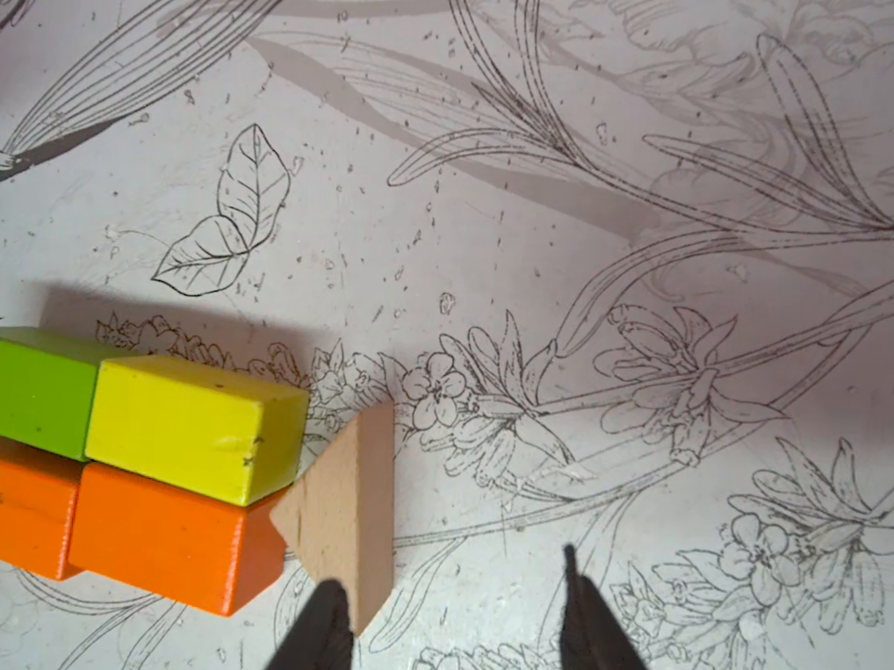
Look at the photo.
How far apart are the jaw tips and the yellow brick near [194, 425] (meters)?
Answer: 0.11 m
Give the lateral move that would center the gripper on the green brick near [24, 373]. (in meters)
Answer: 0.14 m to the left
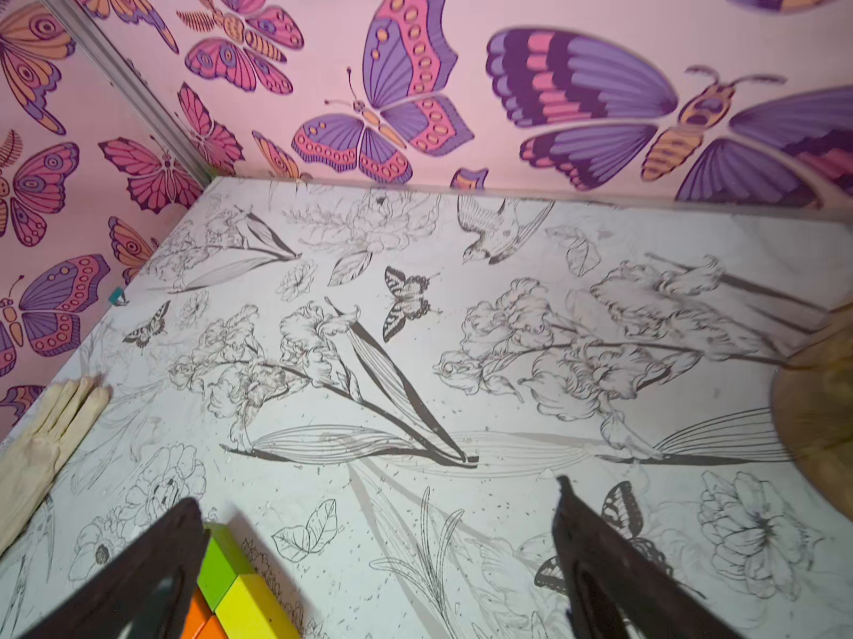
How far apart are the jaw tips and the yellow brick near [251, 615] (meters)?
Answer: 0.26 m
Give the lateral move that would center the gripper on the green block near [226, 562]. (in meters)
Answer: 0.12 m to the left
